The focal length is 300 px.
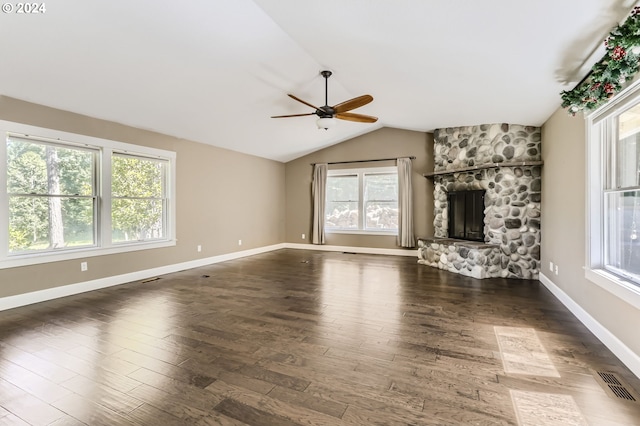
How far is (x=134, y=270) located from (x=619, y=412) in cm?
582

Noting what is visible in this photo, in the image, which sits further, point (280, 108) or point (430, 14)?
point (280, 108)

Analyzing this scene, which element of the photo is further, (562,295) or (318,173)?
(318,173)

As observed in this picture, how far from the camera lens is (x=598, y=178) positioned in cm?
300

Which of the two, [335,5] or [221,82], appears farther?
[221,82]

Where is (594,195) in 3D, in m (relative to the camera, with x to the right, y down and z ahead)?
(2.73, -0.17, 3.03)

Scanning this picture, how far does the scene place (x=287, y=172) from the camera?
29.7ft

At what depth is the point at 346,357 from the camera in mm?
2467

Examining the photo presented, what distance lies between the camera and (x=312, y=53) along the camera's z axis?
3.82 m

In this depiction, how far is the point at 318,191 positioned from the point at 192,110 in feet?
14.1

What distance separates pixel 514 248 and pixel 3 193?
24.4 ft

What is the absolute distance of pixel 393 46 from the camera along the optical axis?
3.26 metres

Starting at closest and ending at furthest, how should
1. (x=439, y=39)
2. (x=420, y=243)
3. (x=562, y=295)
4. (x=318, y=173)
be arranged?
1. (x=439, y=39)
2. (x=562, y=295)
3. (x=420, y=243)
4. (x=318, y=173)

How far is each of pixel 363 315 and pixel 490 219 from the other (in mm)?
3631

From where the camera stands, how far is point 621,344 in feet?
8.00

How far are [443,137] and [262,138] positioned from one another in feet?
12.8

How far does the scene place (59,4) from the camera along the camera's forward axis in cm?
257

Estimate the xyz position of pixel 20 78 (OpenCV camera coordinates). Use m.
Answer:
(-3.26, -1.47, 3.32)

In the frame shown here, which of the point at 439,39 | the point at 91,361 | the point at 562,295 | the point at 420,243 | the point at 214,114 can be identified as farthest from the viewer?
the point at 420,243

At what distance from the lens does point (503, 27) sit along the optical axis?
2.58 meters

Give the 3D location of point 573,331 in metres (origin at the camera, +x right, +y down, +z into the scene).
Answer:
(2.48, 1.16, 2.98)

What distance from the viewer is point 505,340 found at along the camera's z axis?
2779mm

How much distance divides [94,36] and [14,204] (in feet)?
7.82
